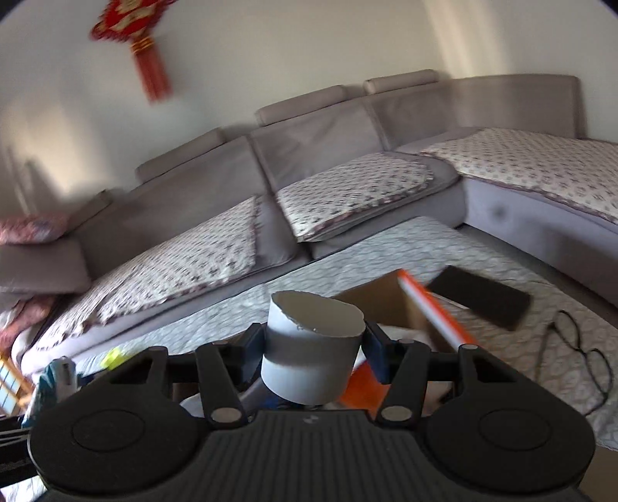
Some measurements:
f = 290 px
Operator: Guess how far the surface at column 287, row 441 is from the lens. Roughly is fine. Tell me briefly.
Robot: Depth: 5 centimeters.
Operator: Determine the distance from the surface at column 190, row 277 to the surface at column 300, row 80. Roughly is fine. Tell me briefly.
Robot: Just about 98 centimeters.
Operator: Is the separation between the surface at column 300, row 80 and the camera under 67 centimeters? Reply YES or NO.
Robot: NO.
